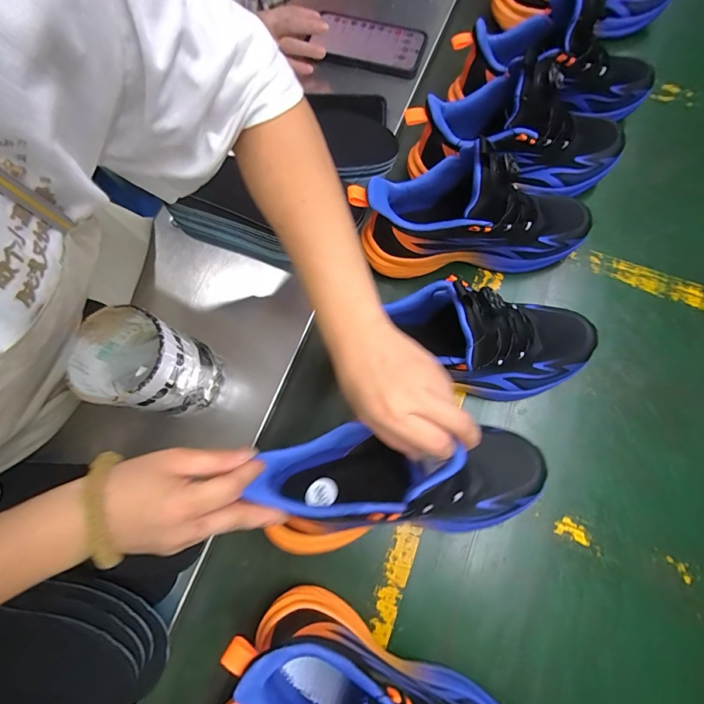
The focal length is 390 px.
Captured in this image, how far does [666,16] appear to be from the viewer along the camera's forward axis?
0.557 m

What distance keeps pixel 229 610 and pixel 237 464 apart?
0.195 meters

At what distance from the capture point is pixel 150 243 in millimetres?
471

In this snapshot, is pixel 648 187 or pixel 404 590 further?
pixel 648 187

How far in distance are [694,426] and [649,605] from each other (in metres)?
0.185

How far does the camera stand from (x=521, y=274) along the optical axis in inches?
18.91

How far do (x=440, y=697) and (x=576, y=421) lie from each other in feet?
0.924

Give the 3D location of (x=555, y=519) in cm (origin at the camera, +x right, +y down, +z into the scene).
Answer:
(20.7, 16.8, 40.1)

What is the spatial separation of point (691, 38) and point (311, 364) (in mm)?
796

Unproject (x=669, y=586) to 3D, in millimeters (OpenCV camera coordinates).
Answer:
(305, 223, 379)

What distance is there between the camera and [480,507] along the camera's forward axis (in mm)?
333

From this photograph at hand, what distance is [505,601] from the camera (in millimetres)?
388

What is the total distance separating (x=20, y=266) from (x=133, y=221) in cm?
28.5

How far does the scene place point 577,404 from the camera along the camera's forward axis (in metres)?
0.426

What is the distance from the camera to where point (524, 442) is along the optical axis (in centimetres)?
36.3

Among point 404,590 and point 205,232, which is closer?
point 404,590

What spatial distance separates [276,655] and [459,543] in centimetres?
19.5

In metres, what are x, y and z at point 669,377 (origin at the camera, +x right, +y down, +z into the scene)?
(0.351, 0.027, 0.426)

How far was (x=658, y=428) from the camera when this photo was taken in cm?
41.4

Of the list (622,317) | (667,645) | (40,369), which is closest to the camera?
(40,369)

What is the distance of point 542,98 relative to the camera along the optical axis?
0.369m

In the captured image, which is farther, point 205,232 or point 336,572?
point 205,232

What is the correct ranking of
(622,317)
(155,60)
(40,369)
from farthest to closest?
(622,317) > (40,369) > (155,60)
